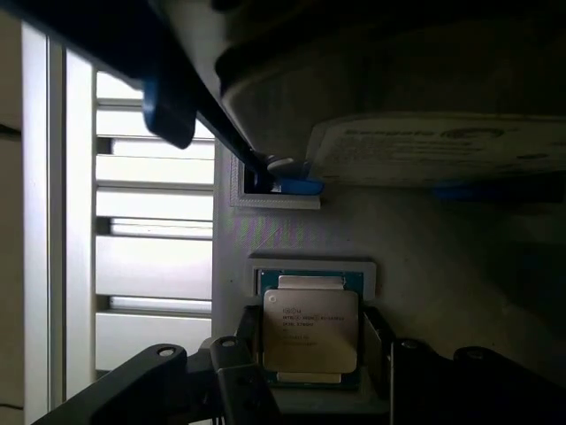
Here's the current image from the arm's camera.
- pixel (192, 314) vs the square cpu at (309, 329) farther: Pixel (192, 314)
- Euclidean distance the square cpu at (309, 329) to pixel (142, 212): 98 mm
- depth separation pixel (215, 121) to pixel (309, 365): 93 mm
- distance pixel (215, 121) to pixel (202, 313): 136 mm
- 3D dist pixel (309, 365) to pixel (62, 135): 162 mm
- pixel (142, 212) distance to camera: 171 mm
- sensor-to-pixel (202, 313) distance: 173 mm
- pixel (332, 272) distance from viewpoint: 152 mm
